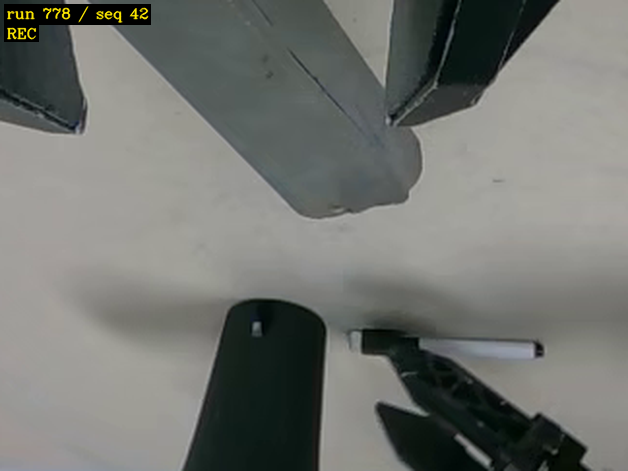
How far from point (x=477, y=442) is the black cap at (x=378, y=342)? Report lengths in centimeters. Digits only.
8.2

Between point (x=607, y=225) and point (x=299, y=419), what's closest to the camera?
point (x=607, y=225)

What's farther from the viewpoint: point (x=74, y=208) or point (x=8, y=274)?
point (x=8, y=274)

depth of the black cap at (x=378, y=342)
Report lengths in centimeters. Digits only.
43.6

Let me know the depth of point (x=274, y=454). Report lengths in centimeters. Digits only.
39.1

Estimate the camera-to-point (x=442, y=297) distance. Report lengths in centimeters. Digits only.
40.0

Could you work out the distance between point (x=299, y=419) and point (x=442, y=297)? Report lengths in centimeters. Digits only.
9.8

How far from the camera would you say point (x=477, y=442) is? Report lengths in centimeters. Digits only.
38.0

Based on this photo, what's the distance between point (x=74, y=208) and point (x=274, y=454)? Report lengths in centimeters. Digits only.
15.7

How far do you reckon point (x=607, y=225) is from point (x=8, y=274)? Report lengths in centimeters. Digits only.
32.4

